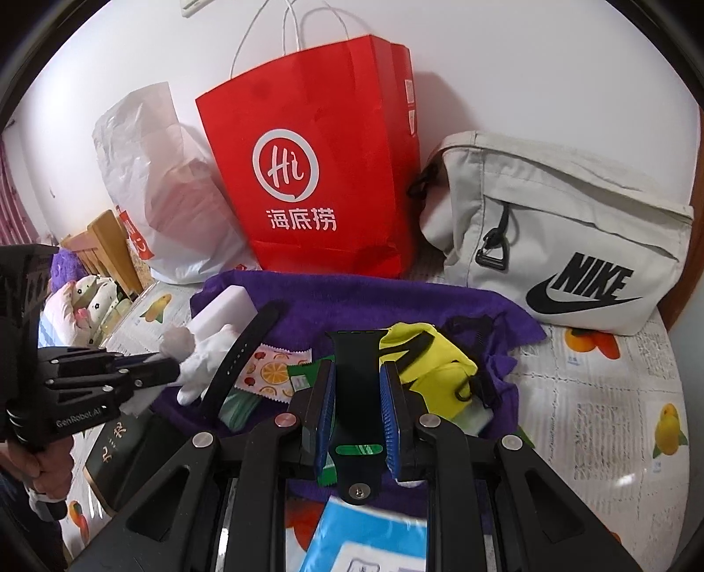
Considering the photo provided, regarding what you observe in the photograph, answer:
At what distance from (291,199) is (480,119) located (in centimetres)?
25.1

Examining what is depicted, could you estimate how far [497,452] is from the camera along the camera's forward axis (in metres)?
0.060

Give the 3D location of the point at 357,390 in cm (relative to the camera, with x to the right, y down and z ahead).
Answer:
(0.0, 3.9, 11.3)

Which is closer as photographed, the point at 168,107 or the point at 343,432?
the point at 343,432

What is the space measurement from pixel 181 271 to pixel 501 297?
1.409ft

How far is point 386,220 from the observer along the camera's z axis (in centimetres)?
26.0

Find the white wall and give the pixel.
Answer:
(506, 66)

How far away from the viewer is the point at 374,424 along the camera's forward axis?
0.355 ft

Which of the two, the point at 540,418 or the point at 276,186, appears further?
the point at 276,186

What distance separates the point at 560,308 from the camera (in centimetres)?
21.5

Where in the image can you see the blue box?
[365,541]

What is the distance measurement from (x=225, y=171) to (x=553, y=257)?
37.3 centimetres

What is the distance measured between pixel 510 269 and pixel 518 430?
14.5 centimetres

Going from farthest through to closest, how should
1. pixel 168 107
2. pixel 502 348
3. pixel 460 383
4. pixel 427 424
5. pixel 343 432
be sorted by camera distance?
pixel 168 107
pixel 502 348
pixel 460 383
pixel 343 432
pixel 427 424

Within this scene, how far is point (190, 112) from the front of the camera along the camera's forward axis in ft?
1.100

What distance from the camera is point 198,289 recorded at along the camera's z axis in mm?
390

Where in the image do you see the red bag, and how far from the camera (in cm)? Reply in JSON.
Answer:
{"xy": [317, 167], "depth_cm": 24.1}

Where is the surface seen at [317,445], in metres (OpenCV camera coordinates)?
(-0.011, 0.041, 0.068)

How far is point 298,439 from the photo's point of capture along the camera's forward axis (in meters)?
0.071

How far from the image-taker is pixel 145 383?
14.1cm
